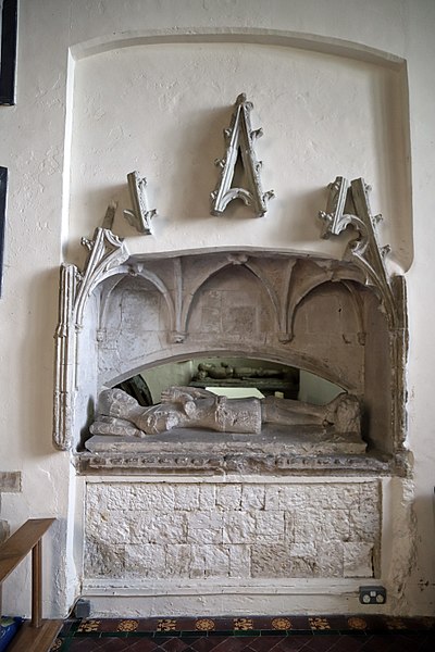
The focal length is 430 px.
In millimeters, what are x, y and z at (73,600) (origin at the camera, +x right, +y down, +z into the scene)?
(-954, 1817, 2850)

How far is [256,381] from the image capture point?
4.77 m

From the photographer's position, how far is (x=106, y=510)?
289 cm

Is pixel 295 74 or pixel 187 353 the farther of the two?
pixel 187 353

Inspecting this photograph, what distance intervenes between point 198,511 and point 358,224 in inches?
86.8

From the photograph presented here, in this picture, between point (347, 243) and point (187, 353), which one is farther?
point (187, 353)

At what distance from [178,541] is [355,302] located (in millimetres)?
2234

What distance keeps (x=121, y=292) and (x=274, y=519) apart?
211 cm

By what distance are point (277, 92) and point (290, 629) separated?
141 inches

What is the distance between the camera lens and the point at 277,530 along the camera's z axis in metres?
2.90

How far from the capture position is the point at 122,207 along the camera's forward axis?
2945 mm

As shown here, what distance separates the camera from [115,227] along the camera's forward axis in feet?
9.66

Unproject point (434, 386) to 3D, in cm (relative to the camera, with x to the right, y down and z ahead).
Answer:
(145, 40, 288)

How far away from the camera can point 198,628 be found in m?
2.73

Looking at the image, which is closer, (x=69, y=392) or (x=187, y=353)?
(x=69, y=392)

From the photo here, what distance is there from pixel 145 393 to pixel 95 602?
7.28 feet

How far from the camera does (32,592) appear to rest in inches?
103

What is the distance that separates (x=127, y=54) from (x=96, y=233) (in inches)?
53.4

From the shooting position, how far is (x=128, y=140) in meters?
2.99

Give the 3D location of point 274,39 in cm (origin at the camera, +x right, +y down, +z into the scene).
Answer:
(40, -202, 303)

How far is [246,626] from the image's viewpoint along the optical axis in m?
2.75
